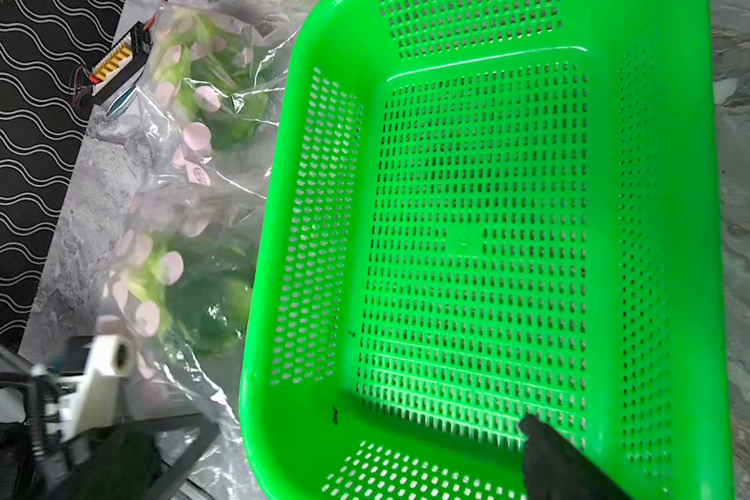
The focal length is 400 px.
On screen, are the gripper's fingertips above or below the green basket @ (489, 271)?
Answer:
below
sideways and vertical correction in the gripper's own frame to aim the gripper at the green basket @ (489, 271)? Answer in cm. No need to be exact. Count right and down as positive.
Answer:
+12, +9
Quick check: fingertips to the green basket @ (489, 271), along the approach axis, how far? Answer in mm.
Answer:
205
